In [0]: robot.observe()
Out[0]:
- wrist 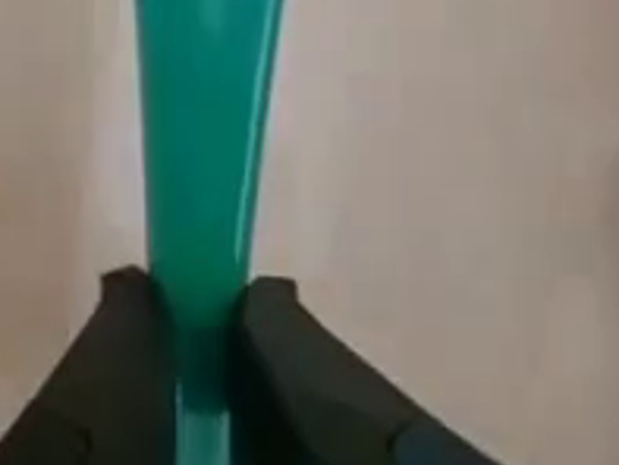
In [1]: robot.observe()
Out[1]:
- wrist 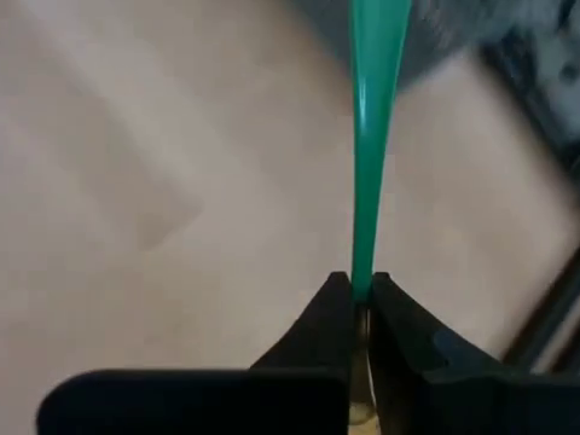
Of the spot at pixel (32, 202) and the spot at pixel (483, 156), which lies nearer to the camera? the spot at pixel (32, 202)
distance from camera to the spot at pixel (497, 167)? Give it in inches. 14.7 inches
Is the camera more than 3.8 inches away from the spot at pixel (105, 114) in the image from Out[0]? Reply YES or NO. YES
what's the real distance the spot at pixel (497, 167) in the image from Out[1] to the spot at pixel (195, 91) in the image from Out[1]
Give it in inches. 11.4 inches
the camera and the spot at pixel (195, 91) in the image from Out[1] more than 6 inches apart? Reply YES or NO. YES
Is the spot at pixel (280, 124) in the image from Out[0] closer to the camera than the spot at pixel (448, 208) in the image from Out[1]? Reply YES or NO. YES
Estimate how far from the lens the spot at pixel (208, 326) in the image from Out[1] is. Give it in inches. 11.2 inches
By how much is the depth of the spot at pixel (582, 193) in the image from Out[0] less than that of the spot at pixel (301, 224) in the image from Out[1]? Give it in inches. 3.3 inches
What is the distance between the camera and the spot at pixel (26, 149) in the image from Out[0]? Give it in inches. 7.4 inches
